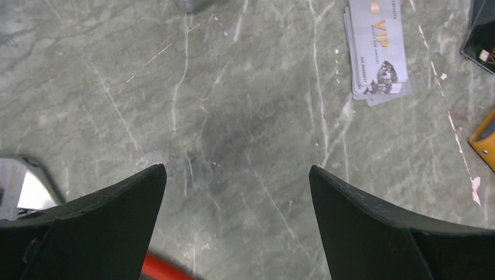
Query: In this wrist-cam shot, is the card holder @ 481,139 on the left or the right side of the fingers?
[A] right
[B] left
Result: [A]
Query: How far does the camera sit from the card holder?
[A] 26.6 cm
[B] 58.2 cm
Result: [A]
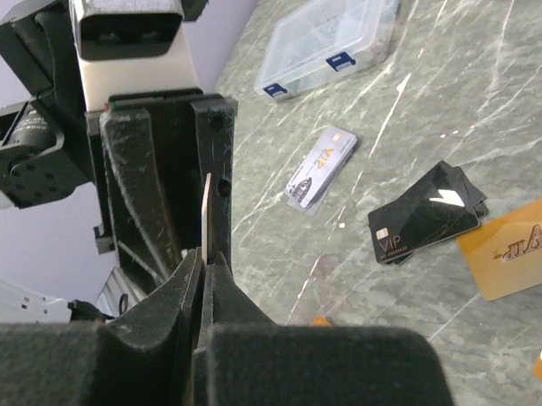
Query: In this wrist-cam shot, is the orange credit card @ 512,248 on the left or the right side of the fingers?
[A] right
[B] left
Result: [A]
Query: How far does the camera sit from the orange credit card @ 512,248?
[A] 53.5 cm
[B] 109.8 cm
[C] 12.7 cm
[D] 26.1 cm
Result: [D]
